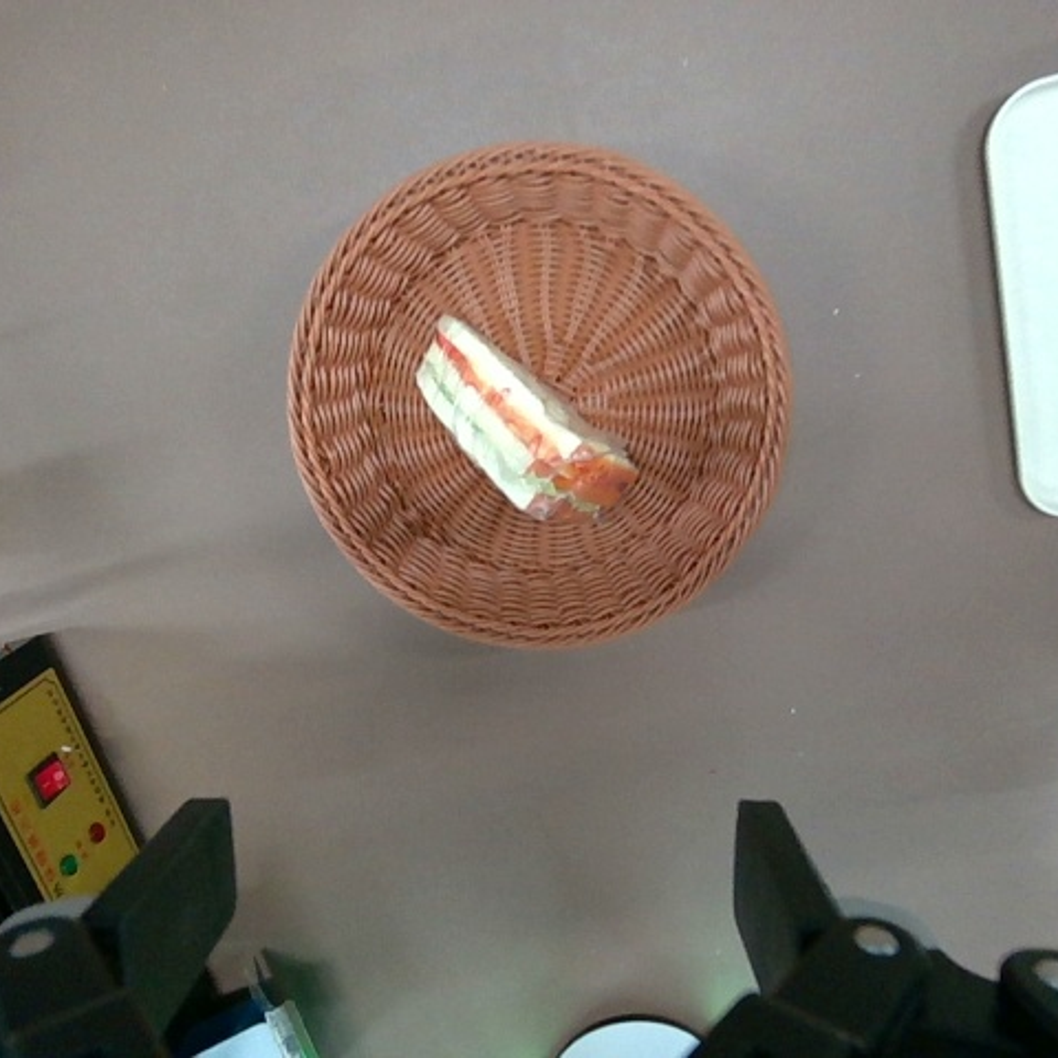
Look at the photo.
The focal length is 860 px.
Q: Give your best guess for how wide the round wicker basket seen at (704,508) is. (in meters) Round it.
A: Looks like 0.29 meters.
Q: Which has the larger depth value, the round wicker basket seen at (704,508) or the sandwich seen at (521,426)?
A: The round wicker basket lies farther out.
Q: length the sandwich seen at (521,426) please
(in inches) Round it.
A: It's about 6 inches long.
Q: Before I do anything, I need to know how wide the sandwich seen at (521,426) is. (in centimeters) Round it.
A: It's about 6 centimeters across.
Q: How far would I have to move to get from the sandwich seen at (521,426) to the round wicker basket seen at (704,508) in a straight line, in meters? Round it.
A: Just about 0.15 meters.
